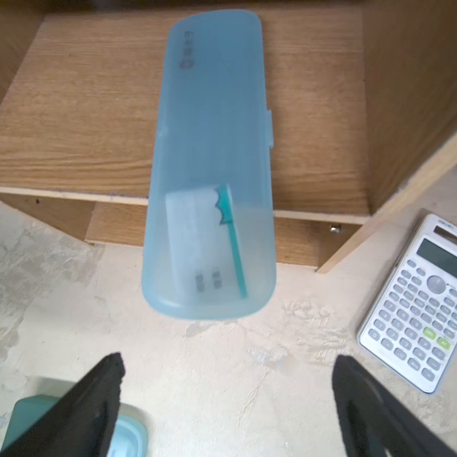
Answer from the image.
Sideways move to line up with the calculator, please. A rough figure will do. About 0.21 m to the right.
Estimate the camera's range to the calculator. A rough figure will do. About 0.28 m.
